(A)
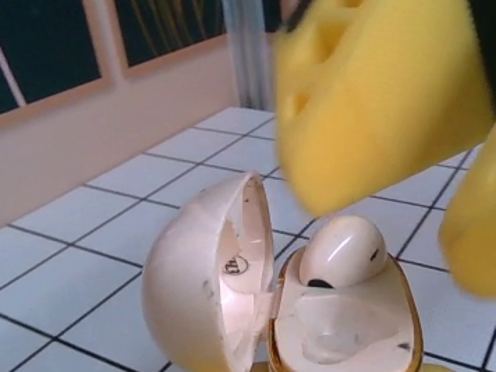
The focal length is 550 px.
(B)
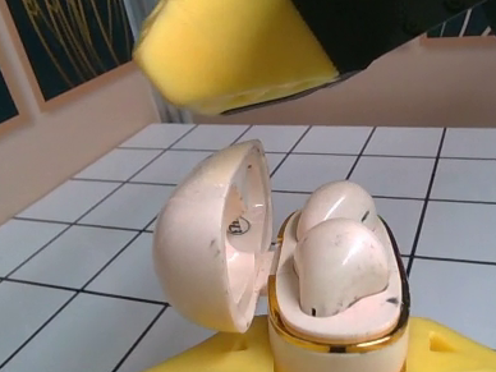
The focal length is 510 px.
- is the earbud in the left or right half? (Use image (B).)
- right
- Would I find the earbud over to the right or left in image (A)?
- right
